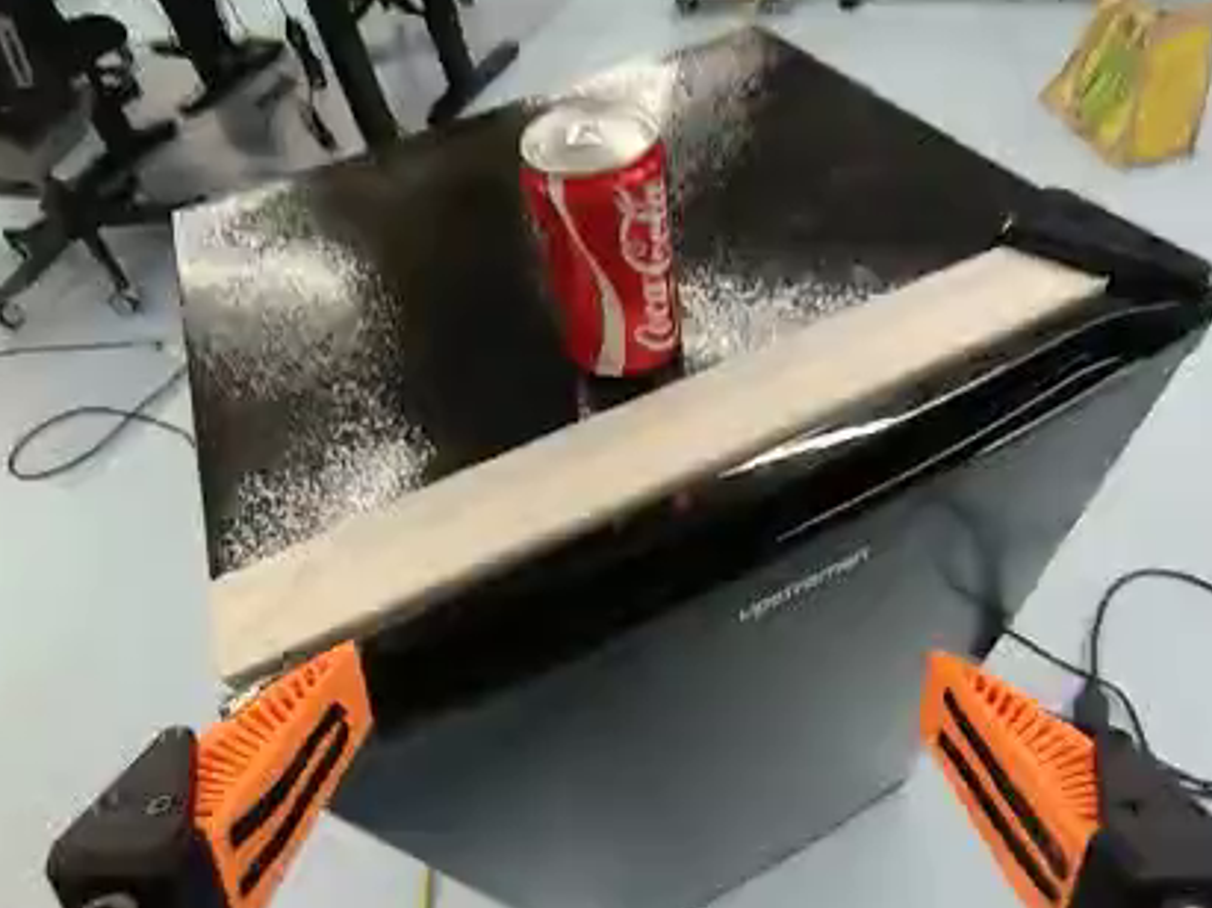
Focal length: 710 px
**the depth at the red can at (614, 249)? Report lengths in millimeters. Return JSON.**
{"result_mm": 284}

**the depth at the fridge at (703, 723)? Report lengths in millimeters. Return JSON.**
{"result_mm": 413}

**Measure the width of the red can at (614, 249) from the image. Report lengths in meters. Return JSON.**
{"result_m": 0.055}

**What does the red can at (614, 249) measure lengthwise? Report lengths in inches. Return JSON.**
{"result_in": 4.5}

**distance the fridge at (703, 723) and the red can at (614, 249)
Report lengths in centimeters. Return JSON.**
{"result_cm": 26.7}

